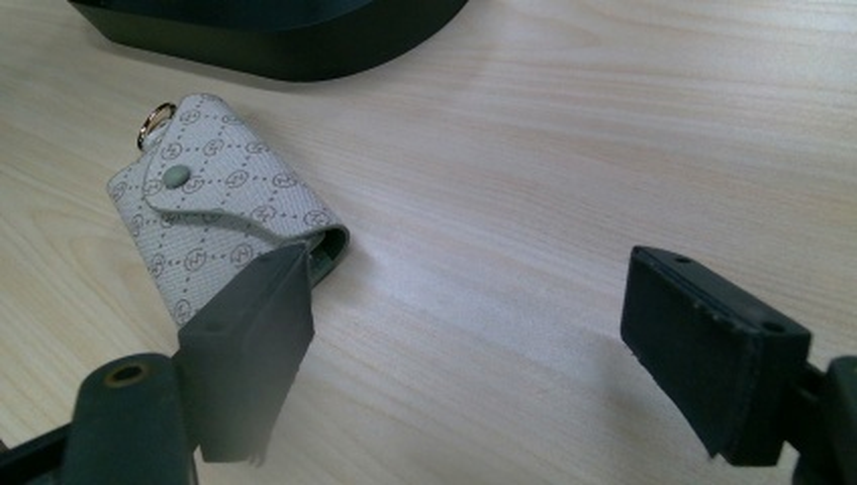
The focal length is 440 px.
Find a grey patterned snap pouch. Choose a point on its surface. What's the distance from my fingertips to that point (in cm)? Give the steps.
Where the fingertips would meet: at (462, 267), depth ≈ 11.2 cm
Grey patterned snap pouch: at (213, 199), depth ≈ 15.4 cm
Forward = object depth − fingertip depth = 15.4 − 11.2 = 4.2 cm
Right of the fingertips ≈ -8.4 cm
Down from the fingertips ≈ -2.2 cm
Distance = √(forward² + right² + down²) = √(4.2² + (-8.4)² + (-2.2)²) = 9.6 cm
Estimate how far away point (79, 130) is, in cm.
24.6
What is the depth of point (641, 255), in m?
0.090
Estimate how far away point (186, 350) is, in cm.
6.3
